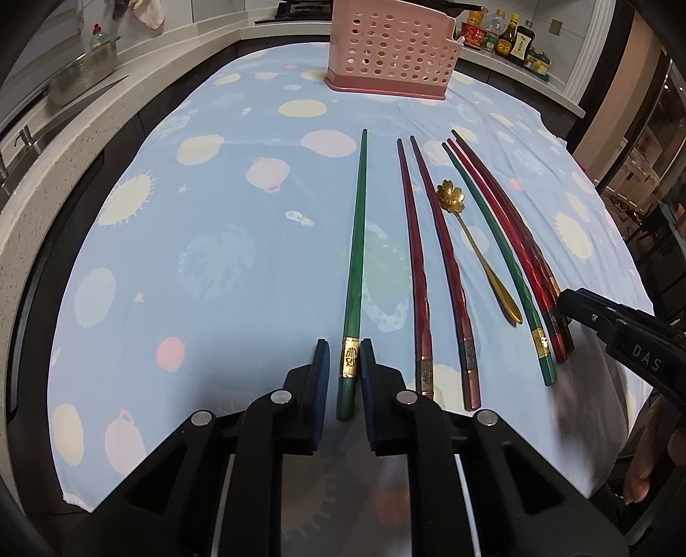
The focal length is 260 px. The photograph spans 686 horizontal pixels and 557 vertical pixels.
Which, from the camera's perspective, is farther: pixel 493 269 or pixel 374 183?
pixel 374 183

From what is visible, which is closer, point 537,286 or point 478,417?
point 478,417

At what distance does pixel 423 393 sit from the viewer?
118 millimetres

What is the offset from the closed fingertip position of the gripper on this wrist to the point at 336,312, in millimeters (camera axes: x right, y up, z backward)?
(-3, 17, -6)

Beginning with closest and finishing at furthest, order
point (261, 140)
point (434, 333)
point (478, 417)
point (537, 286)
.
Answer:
point (478, 417), point (434, 333), point (537, 286), point (261, 140)

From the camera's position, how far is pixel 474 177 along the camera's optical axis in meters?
0.212

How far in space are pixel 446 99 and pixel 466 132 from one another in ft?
0.382

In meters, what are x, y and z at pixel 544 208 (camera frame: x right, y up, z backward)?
(0.212, 0.074, -0.212)

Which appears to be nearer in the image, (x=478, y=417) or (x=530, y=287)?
(x=478, y=417)

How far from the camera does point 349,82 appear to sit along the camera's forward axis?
0.912 feet

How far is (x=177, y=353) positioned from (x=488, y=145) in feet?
1.184

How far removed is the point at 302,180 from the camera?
18.4 cm

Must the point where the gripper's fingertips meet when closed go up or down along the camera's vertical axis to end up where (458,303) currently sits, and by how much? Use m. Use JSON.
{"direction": "up", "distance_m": 0.020}

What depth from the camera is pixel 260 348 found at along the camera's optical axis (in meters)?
0.123

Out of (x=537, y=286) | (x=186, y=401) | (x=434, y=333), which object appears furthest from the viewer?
(x=537, y=286)

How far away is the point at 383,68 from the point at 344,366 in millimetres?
351

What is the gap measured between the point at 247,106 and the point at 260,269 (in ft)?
0.744

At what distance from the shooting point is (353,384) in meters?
0.119

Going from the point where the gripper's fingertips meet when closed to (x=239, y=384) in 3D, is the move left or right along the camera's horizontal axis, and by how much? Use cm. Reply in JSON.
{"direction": "left", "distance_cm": 5.0}

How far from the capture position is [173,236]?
5.95 inches

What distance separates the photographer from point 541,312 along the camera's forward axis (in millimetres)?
149

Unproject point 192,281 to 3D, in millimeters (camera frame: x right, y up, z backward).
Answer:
(-89, -2, -137)

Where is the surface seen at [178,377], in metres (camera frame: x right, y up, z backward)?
(-0.085, -0.051, -0.110)

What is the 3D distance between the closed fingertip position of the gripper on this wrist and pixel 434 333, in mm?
50

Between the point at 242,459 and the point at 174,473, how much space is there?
0.072 ft

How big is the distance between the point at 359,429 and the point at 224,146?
242 mm

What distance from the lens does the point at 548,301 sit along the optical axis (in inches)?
5.97
